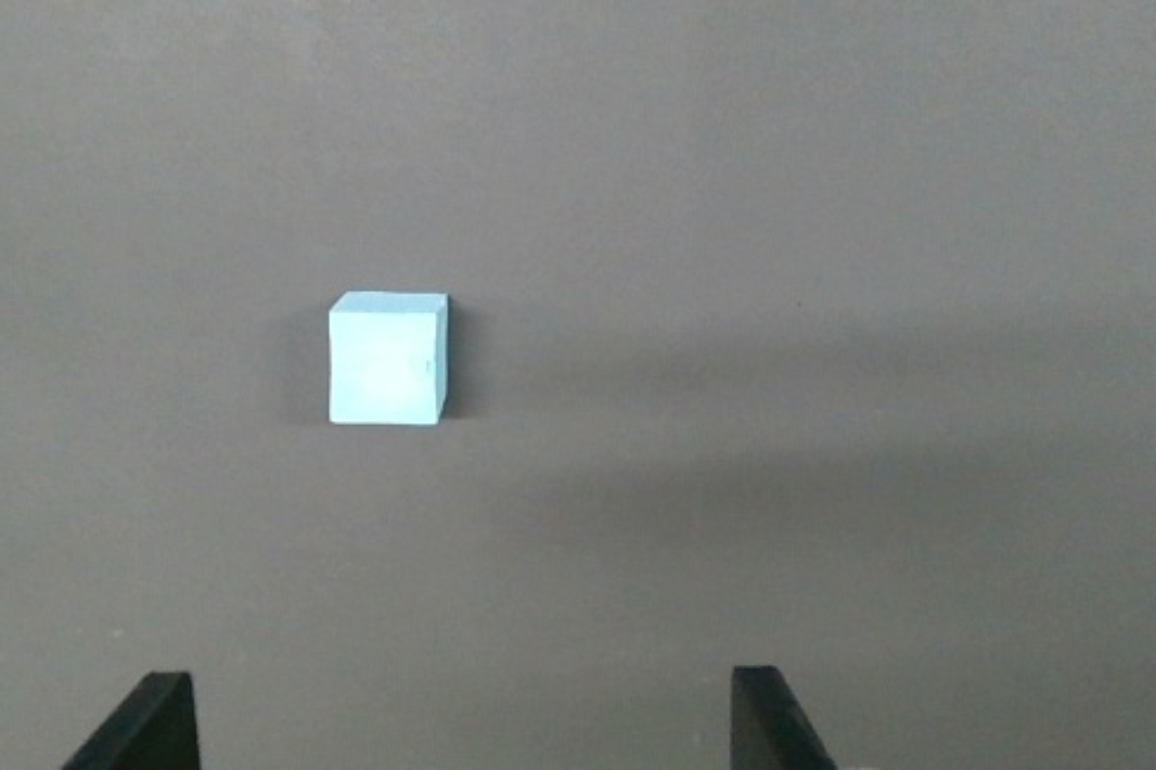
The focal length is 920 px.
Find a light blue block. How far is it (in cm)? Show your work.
Position in the image: (384, 335)
Opposite edges: (332, 358), (444, 358)
Span in the image = 444 - 332 = 112 px
True span ≈ 6.0 cm
Depth = focal length * true span / span in the image = 920 * 6.0 / 112 = 49.3 cm
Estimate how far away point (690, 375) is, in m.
0.550
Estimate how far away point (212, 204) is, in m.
0.529
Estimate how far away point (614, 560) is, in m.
0.581
